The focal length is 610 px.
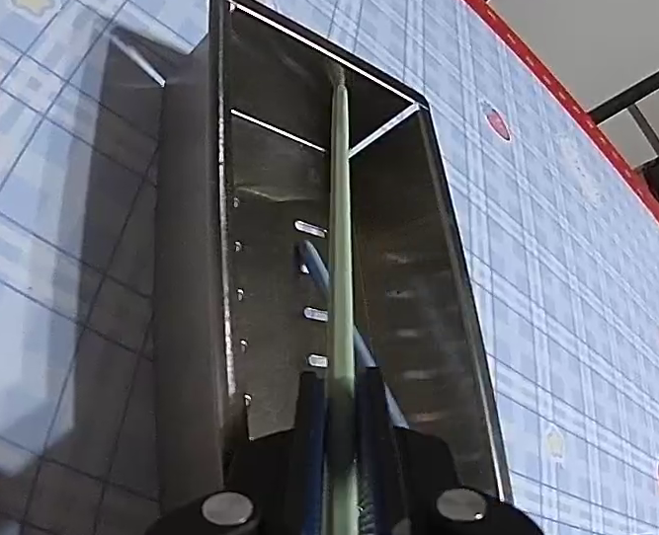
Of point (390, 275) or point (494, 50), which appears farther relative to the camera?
point (494, 50)

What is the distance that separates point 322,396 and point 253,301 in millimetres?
71

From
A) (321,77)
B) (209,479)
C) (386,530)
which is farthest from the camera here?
(321,77)

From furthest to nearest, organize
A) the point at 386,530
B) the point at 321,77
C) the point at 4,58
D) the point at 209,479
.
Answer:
the point at 321,77
the point at 4,58
the point at 209,479
the point at 386,530

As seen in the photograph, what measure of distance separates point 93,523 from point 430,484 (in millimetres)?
81

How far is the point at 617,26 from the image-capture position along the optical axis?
1198 millimetres

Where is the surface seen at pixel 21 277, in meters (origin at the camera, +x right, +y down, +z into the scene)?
(-0.074, 0.003, 0.133)

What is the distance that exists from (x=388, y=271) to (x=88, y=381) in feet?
0.369

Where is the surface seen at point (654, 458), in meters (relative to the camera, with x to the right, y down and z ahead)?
(0.219, 0.132, 0.357)

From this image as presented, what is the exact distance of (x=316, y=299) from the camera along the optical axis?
199 millimetres

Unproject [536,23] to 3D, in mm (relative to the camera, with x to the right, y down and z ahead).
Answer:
(463, -543, 1227)

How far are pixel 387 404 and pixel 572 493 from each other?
209mm

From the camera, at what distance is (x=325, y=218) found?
0.720ft

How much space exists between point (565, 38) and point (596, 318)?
1.103 m

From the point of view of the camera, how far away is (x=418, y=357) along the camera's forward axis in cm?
19.3

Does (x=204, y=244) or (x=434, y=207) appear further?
(x=434, y=207)

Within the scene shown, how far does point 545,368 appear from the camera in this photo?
0.957 ft

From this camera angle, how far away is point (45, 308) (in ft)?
0.444

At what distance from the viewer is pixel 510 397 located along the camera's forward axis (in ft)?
0.848

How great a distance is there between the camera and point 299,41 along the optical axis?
0.183m

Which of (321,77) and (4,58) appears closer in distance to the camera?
(4,58)

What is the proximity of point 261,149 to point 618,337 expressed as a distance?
11.84 inches

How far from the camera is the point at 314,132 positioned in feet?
0.739
